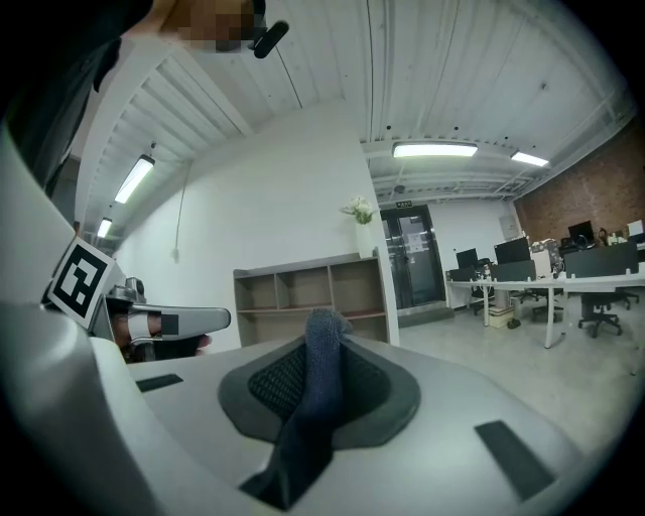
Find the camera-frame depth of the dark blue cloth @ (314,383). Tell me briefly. The depth of the dark blue cloth @ (314,383) is 80 millimetres.
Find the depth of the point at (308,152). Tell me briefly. The depth of the point at (308,152) is 1042 millimetres.
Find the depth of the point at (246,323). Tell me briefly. The depth of the point at (246,323) is 916 millimetres.
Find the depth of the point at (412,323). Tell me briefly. The depth of the point at (412,323) is 2857 millimetres.
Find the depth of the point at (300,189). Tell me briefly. The depth of the point at (300,189) is 1010 millimetres.
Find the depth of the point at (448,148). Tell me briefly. The depth of the point at (448,148) is 1227 millimetres.
